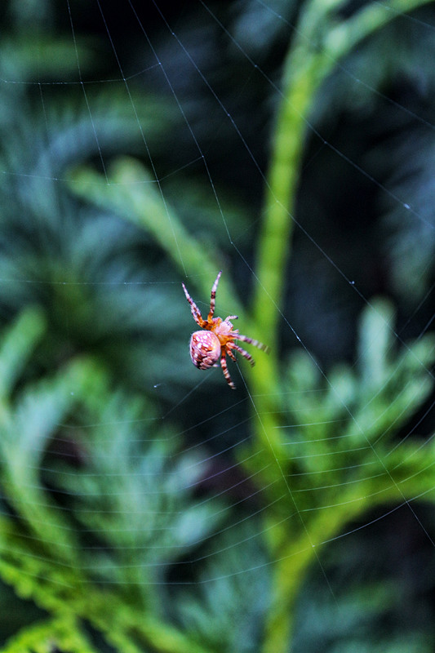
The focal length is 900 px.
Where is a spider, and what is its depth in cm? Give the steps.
Position in the image: (216, 338)
Endpoints: (183, 283), (235, 388)
Apparent size = sqrt((235 - 183)**2 + (388 - 283)**2) = 117 px
Real size ~ 1.7 cm
Distance from the camera = focal length * real size / apparent size = 900 * 1.7 / 117 = 13.1 cm
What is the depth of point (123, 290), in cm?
14.0
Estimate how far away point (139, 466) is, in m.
0.116
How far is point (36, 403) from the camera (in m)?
0.117
